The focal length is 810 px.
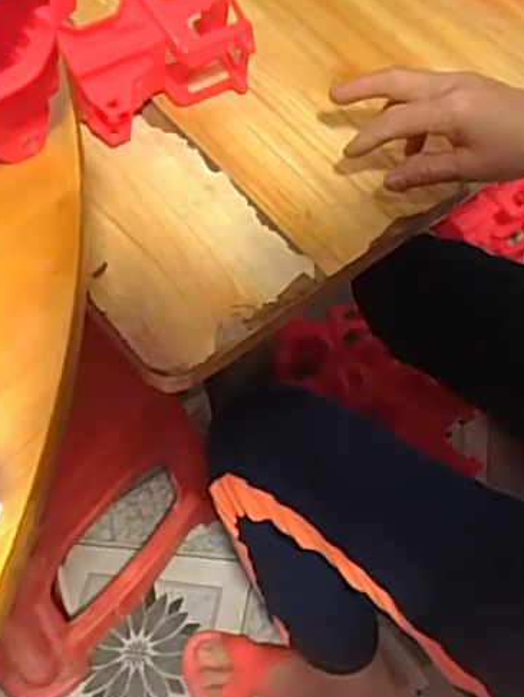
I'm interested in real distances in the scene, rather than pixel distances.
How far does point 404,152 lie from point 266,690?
0.582 metres

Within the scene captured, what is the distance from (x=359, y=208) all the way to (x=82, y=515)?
0.369 meters

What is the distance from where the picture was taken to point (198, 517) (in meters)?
0.925

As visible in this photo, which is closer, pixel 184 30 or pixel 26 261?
pixel 26 261

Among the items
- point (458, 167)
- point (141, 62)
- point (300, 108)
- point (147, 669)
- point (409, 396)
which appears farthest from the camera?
point (409, 396)

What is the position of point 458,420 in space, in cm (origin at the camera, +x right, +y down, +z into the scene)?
(24.1, 8.8, 100.3)

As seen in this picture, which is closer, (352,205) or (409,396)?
(352,205)

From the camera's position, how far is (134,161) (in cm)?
58.3

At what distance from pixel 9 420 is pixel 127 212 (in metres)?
0.300

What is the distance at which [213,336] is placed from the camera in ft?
1.671

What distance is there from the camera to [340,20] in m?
0.660

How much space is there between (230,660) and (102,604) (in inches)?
6.17

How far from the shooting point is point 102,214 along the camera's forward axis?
55.1 centimetres

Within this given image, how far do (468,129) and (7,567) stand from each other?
1.188ft

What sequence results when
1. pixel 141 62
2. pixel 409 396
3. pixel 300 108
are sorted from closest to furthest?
1. pixel 141 62
2. pixel 300 108
3. pixel 409 396

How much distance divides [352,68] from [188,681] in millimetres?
651

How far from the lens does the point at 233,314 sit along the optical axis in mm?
517

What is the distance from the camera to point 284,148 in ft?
1.939

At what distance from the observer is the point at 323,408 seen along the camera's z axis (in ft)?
2.048

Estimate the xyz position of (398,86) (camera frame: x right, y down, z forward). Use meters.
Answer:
(0.087, -0.168, 0.513)

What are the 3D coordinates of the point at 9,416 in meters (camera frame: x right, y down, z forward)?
(-0.087, 0.023, 0.277)

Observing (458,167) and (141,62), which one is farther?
(141,62)

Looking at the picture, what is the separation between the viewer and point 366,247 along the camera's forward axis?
550mm
